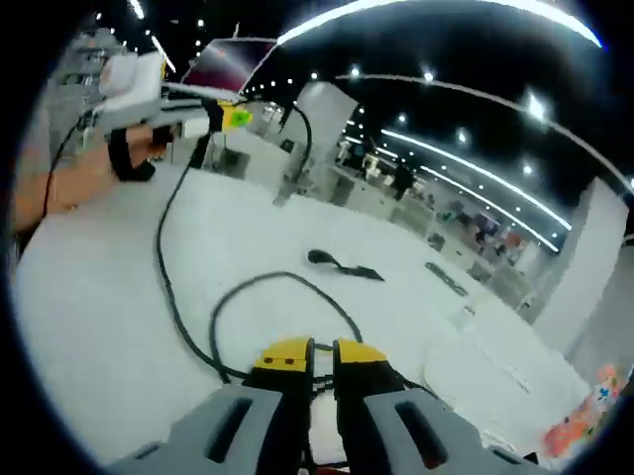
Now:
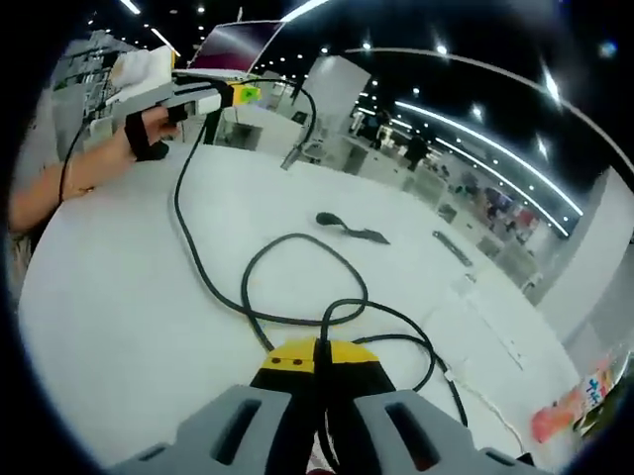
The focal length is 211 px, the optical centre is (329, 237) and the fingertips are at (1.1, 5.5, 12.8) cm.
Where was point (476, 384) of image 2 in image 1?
[480, 415]
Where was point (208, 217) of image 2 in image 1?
[189, 249]
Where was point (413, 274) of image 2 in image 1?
[409, 311]
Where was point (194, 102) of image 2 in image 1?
[181, 124]
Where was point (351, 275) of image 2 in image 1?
[340, 316]
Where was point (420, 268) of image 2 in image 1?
[415, 304]
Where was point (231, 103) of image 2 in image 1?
[220, 127]
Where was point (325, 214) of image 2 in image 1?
[317, 251]
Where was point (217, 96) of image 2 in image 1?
[205, 118]
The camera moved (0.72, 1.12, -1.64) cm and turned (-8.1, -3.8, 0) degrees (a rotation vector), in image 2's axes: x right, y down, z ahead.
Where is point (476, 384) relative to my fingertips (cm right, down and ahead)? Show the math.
In image 1: (480, 415)
Lens distortion: too large to triangulate
Estimated depth ≈ 14.5 cm
Right of the camera ≈ 16.3 cm
Down from the camera ≈ 16.3 cm
From the fingertips = (right, down, depth) - fingertips = (16.3, 16.3, 14.5) - (1.1, 5.5, 12.8) = (15.2, 10.8, 1.7) cm
If I closed now, would that point be between the fingertips? no
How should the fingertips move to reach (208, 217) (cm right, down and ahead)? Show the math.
In image 1: (189, 249)
Lens distortion: too large to triangulate
Estimated depth ≈ 20.6 cm
Right of the camera ≈ -13.5 cm
Down from the camera ≈ -2.3 cm
From the fingertips = (right, down, depth) - fingertips = (-13.5, -2.3, 20.6) - (1.1, 5.5, 12.8) = (-14.6, -7.8, 7.8) cm
If I closed now, would that point be between the fingertips? no
